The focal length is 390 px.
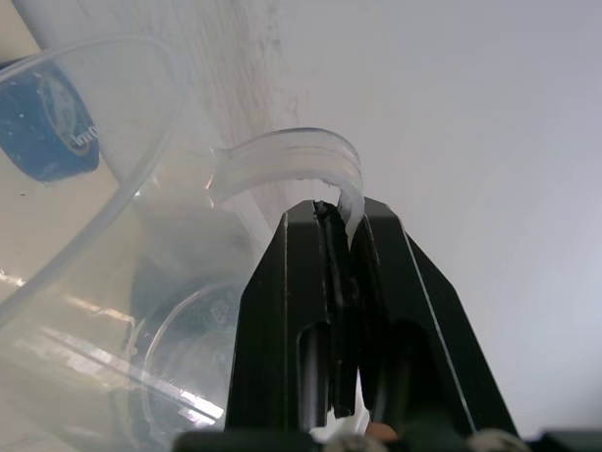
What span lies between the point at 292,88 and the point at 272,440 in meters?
0.511

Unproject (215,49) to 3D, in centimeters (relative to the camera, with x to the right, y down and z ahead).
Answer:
(-11.1, -22.8, 49.1)

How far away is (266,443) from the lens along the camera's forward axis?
0.179 feet

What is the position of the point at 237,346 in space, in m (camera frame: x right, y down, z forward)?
(-0.011, 0.020, 0.065)

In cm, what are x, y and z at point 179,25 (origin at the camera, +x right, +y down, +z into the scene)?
(-15.1, -24.8, 46.7)

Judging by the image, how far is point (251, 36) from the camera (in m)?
0.477

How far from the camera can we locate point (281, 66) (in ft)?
1.635

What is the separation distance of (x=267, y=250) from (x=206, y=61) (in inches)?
19.56

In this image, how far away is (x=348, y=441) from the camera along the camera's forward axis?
0.190 feet

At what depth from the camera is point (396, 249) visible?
0.068 meters

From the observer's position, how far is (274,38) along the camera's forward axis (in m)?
0.475

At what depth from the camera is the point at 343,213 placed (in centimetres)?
7.7

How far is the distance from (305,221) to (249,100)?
19.65 inches

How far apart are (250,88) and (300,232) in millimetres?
497

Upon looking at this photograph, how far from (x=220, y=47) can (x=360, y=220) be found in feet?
1.607

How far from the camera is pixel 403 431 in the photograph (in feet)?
0.228

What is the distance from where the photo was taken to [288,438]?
57 mm

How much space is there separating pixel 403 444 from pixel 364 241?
0.033m
